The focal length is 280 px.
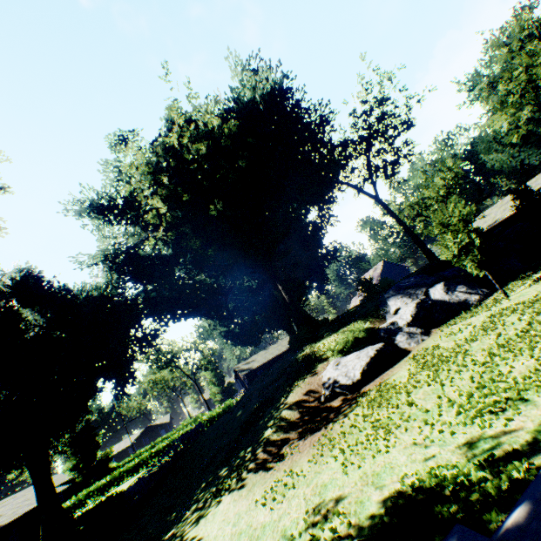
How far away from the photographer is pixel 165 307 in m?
29.3

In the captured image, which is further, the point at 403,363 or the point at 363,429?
the point at 403,363

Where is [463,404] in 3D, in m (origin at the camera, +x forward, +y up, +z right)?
(5.98, -2.92, 4.18)

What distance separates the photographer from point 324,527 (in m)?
4.89

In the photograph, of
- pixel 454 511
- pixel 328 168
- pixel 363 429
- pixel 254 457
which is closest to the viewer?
pixel 454 511

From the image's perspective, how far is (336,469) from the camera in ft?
21.6

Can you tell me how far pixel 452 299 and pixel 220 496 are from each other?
14620 mm

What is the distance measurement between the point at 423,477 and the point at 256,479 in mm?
6069

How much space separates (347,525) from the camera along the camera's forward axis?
4480 mm

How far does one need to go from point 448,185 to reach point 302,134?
49921mm

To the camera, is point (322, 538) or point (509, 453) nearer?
point (509, 453)

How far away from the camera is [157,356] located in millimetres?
61561

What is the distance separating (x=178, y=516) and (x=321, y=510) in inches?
379

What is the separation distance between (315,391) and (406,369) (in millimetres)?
4617

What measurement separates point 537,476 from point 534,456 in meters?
1.94

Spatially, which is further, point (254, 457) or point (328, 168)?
point (328, 168)

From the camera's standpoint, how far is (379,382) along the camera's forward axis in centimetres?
1144

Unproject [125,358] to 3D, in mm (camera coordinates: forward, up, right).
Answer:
(35969, -11370, -18613)

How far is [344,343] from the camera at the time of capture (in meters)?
15.0

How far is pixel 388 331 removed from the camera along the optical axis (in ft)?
48.6

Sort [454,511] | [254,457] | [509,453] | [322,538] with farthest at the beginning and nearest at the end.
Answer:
[254,457]
[322,538]
[509,453]
[454,511]

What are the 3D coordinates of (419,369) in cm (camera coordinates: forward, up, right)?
(984, -354, 531)

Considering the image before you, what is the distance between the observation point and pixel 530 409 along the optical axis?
15.3 ft
